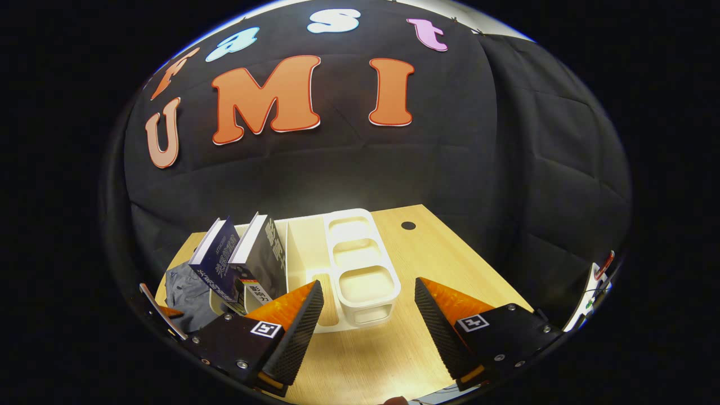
**Question:** Camera-to-pixel (388, 237) range?
(1) 54.4 cm (2) 102.7 cm
**Answer:** 1

**Question:** Which has the larger distance to the camera, pixel (386, 333) or pixel (371, 94)?
(1) pixel (371, 94) (2) pixel (386, 333)
**Answer:** 1

**Question:** Give me the direct distance from pixel (386, 333) to pixel (422, 304).
(1) 13.4 cm (2) 23.2 cm
**Answer:** 2

**Question:** Now determine: pixel (464, 206) or pixel (422, 304), which is farther from the camera?
(1) pixel (464, 206) (2) pixel (422, 304)
**Answer:** 1

**Question:** Of pixel (339, 221) and pixel (437, 240), which sits deeper in the scene?
(1) pixel (339, 221) (2) pixel (437, 240)
**Answer:** 2

